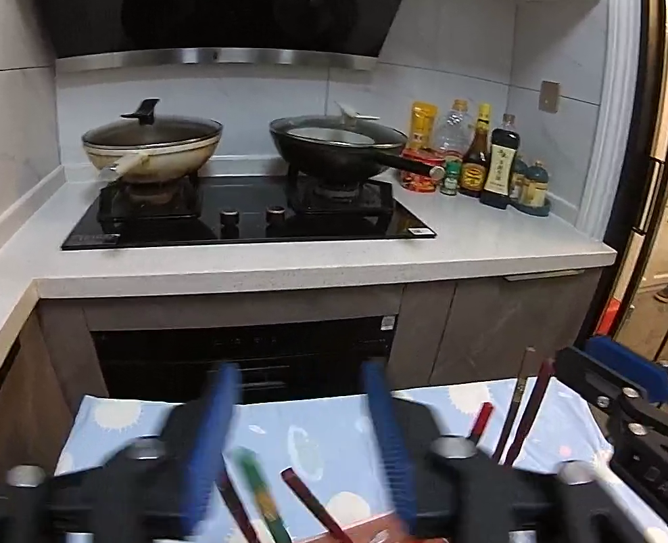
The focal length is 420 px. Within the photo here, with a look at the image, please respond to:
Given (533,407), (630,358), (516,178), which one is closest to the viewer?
(630,358)

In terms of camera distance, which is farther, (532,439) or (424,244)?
(424,244)

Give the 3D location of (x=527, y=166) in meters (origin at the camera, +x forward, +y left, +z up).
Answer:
(1.121, -0.583, 0.307)

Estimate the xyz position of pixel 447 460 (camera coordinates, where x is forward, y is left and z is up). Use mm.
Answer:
(79, -24, -39)

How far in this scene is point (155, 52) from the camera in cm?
89.8

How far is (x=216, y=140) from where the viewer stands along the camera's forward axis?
0.837 metres

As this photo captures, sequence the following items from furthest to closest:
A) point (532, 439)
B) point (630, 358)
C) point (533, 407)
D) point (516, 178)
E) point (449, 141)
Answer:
point (449, 141) > point (516, 178) > point (532, 439) > point (533, 407) > point (630, 358)

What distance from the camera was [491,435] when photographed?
18.66 inches

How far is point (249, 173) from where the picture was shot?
3.818 feet

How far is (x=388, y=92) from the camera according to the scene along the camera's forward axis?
118.4 centimetres

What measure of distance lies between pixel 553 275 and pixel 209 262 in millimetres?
763

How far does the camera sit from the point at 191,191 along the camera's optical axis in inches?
36.42

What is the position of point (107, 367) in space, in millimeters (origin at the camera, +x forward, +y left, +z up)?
(710, 436, -192)

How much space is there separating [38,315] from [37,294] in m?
0.052

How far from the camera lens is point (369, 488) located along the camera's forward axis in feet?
1.302

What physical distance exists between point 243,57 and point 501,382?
961 millimetres

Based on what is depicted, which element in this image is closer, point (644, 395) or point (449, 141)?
point (644, 395)

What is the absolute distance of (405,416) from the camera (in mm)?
97

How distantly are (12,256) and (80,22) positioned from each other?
603 millimetres

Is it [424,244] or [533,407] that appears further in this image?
[424,244]

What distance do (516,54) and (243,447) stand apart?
56.05 inches

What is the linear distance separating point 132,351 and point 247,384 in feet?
0.782

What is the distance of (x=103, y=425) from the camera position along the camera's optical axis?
1.345 ft
